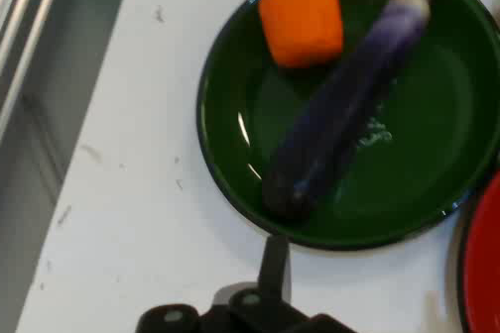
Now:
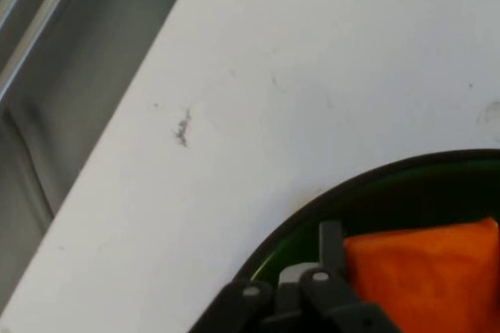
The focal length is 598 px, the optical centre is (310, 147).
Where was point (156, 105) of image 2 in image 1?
[140, 7]
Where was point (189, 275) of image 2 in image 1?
[183, 81]
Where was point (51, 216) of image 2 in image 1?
[59, 184]
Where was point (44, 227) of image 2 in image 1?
[53, 196]
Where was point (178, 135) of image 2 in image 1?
[156, 17]
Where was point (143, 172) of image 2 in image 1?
[143, 42]
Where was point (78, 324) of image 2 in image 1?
[127, 126]
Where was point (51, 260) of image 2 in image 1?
[101, 101]
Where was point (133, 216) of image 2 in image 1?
[143, 65]
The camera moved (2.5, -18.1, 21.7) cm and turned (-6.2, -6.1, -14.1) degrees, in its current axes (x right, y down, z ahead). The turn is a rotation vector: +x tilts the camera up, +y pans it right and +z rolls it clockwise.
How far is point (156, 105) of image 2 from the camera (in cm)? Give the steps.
Same point in image 1: (140, 7)
Lens distortion: small
Without the rotation = (140, 7) rotated by (6.2, 6.1, 14.1) degrees = (249, -89)
Disparity in y = -89 - 105 = -194 px
Pixels from centre = -89 - 147 = -236 px
Depth = (focal length * move down - pixels from centre * move ahead) / disparity = (598 * (-18.1) - (-236) * 21.7) / (-194) = (-10823.8 - (-5121.2)) / (-194) = -5702.6 / (-194) = 29.4 cm
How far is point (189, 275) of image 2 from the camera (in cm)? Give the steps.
Same point in image 1: (183, 81)
Lens distortion: small
Without the rotation = (183, 81) rotated by (6.2, 6.1, 14.1) degrees = (274, -5)
Disparity in y = -5 - 275 = -280 px
Pixels from centre = -5 - 147 = -152 px
Depth = (focal length * move down - pixels from centre * move ahead) / disparity = (598 * (-18.1) - (-152) * 21.7) / (-280) = (-10823.8 - (-3298.4)) / (-280) = -7525.4 / (-280) = 26.9 cm
